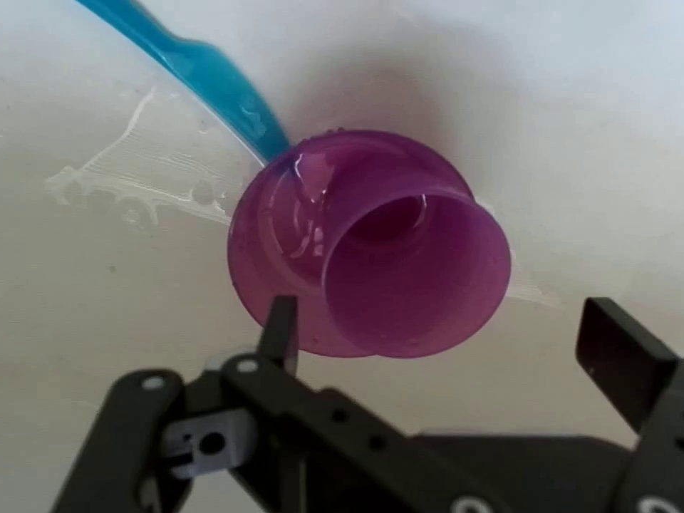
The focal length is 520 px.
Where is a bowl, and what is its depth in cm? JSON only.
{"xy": [261, 271], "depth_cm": 27.5}
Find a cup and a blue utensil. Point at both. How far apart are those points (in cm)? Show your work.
Cup: pixel (417, 284), depth ≈ 26.9 cm
Blue utensil: pixel (213, 78), depth ≈ 25.0 cm
Difference in the image plane ≈ 14.2 cm
Depth difference = 26.9 − 25.0 = 1.9 cm
Straight-line distance = √(difference in the image plane² + depth difference²) = √(14.2² + 1.9²) = 14.3 cm
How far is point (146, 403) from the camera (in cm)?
10.0
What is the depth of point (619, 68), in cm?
25.5
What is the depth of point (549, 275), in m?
0.310
